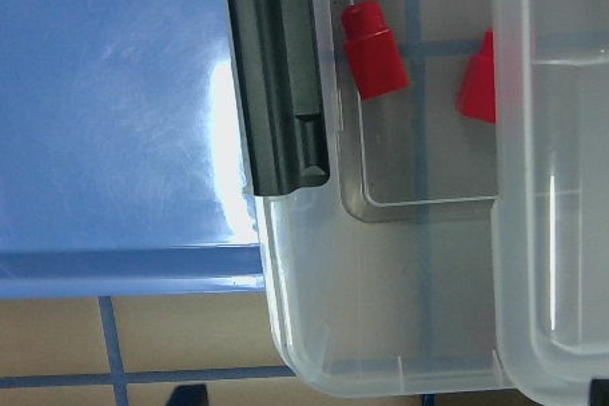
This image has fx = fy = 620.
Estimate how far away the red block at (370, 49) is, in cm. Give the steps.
Actual span ≈ 5.7 cm
Edges: (355, 4), (386, 93)
Apparent span = sqrt((386 - 355)^2 + (93 - 4)^2) = 94 px
Distance = focal length * actual span / apparent span = 620 * 5.7 / 94 = 37.6 cm
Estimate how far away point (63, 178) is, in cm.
43.7
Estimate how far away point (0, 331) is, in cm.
47.0
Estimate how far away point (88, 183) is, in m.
0.44
